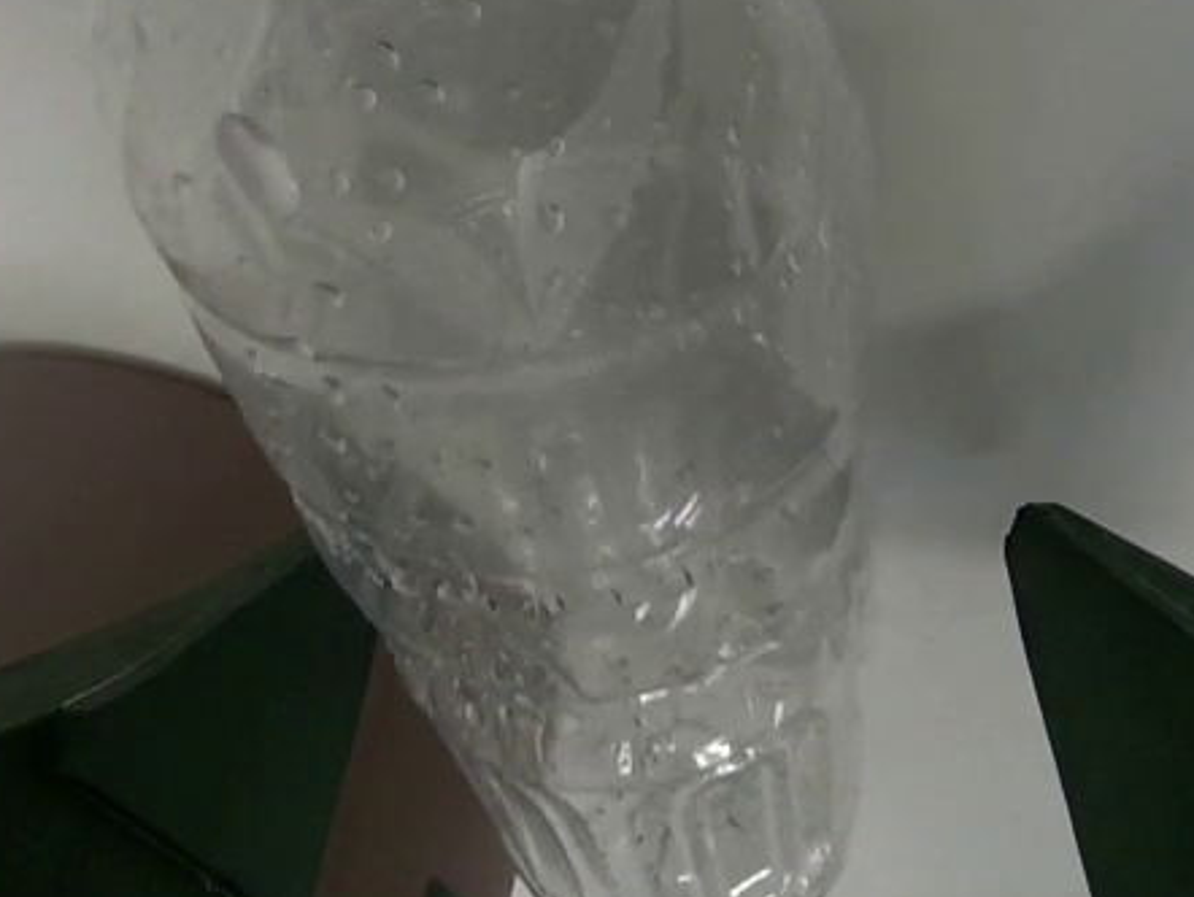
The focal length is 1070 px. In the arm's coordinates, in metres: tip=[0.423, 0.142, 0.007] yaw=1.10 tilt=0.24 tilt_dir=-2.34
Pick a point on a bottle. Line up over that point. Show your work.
Bottle: pixel (484, 109)
Spot straight below the gripper: (696, 518)
Offset right in the picture ≈ -0.015 m
Offset up in the picture ≈ 0.071 m
Picture right, in the arm's axes = (cos(yaw), sin(yaw)) = (cos(1.10), sin(1.10)) = (0.454, 0.891)
Picture up, in the arm's axes = (-sin(yaw), cos(yaw)) = (-0.891, 0.454)
Move = offset right · picture right + offset up · picture up = -0.015 · (0.454, 0.891) + 0.071 · (-0.891, 0.454) = (-0.070, 0.019) m
Goal = tip + move = (0.423, 0.142) + (-0.070, 0.019) = (0.353, 0.161) m
Length of the move = √((-0.070)² + 0.019²) = 0.073 m
Lined up before moving (within 0.02 m)? 0.073 ≥ 0.02, so no
